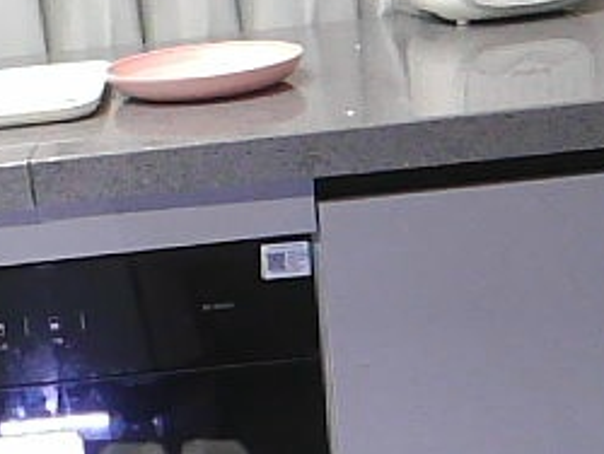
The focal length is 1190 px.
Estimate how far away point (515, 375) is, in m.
1.023
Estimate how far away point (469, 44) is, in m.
1.257
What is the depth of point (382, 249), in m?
0.990
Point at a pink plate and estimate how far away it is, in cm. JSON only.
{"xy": [189, 83], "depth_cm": 109.6}
